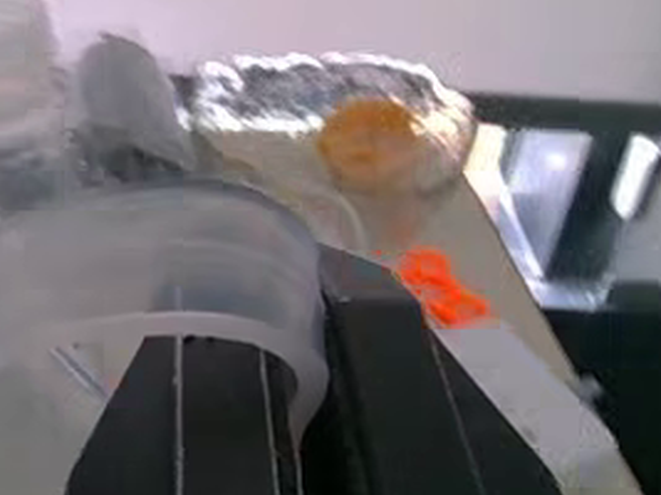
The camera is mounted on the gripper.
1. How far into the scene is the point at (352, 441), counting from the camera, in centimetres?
The point at (352, 441) sits about 6.9 cm away.
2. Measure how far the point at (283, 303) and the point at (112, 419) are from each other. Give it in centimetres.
Close to 1.7 cm.
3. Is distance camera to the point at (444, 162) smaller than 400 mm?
no
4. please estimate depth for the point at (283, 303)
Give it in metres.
Close to 0.077 m.
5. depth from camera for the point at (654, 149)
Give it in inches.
It's roughly 34.6 in from the lens.
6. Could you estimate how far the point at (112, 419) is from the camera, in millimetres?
Around 67 mm.
